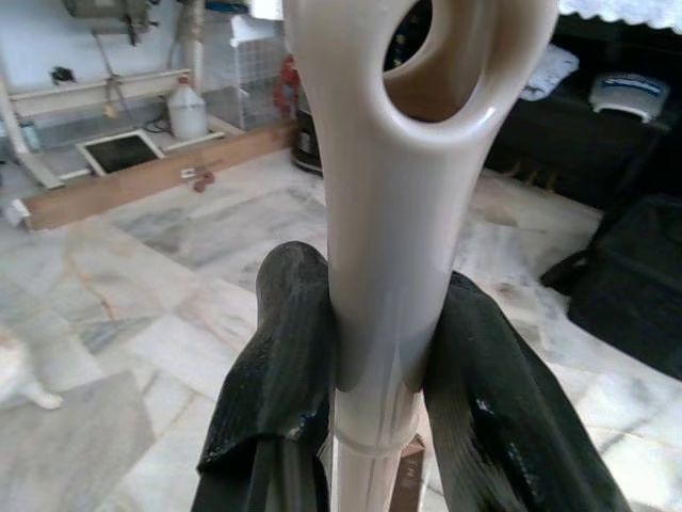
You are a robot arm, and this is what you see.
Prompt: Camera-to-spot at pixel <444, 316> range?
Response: Around 7.8 cm

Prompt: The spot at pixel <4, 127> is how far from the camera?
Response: Around 150.2 cm

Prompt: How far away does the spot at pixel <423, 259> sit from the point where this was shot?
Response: Around 6.7 cm

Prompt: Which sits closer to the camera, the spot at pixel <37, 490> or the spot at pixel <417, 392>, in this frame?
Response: The spot at pixel <417, 392>

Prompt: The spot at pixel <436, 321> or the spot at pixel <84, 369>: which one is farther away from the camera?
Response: The spot at pixel <84, 369>

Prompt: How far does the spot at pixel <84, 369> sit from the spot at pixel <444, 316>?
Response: Around 106.9 cm

